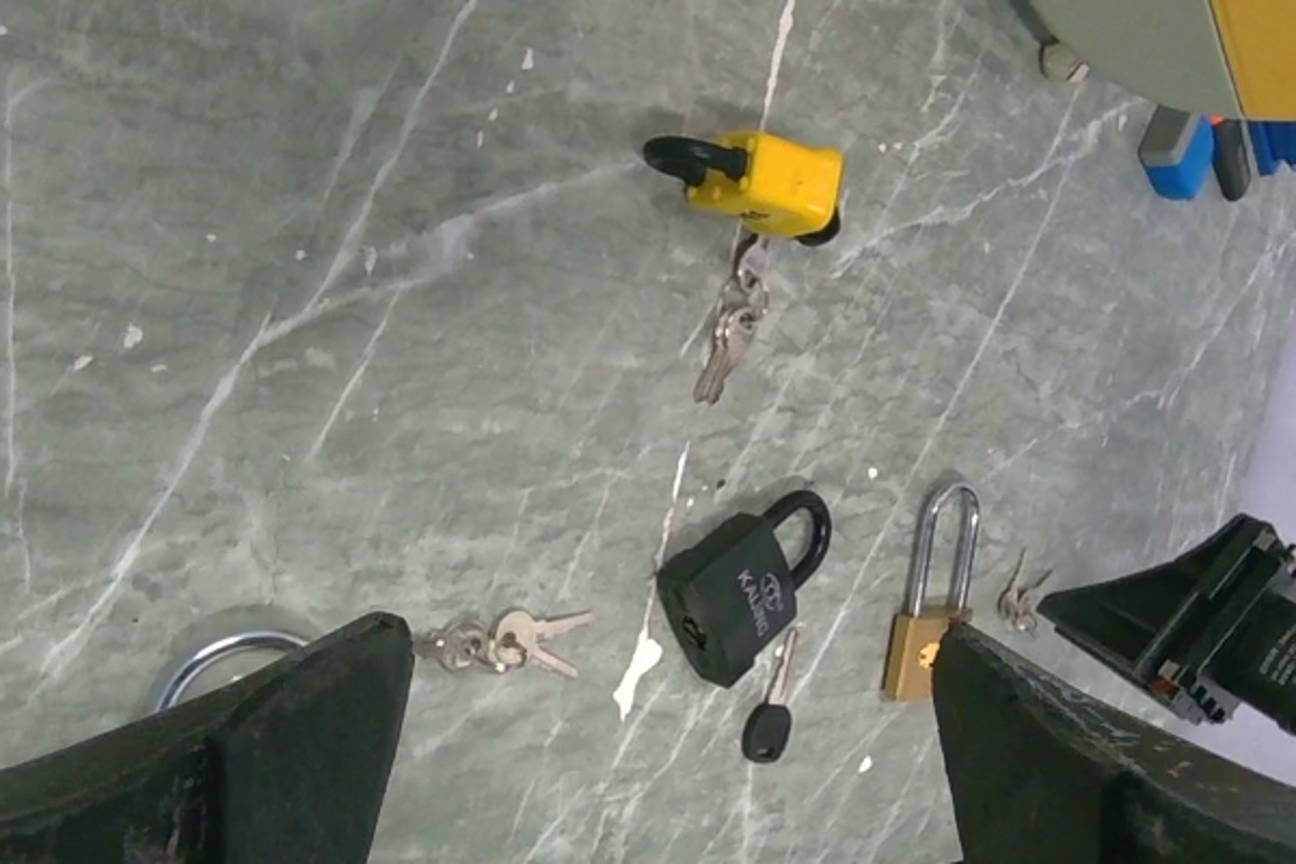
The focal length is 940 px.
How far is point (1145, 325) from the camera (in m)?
0.595
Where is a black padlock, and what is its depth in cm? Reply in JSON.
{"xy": [731, 584], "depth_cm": 36.5}
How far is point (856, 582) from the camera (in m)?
0.458
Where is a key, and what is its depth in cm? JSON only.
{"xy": [767, 722], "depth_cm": 43.0}
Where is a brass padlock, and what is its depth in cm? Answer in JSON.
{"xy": [901, 681], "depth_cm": 48.1}
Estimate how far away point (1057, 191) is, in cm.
49.7
